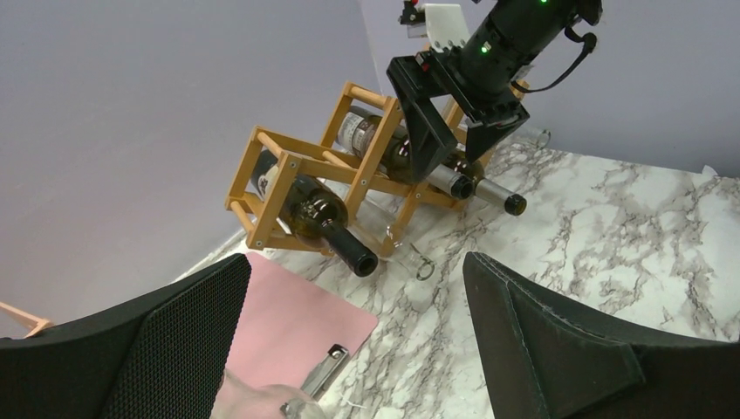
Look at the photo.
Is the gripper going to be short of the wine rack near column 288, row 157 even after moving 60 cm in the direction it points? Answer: nope
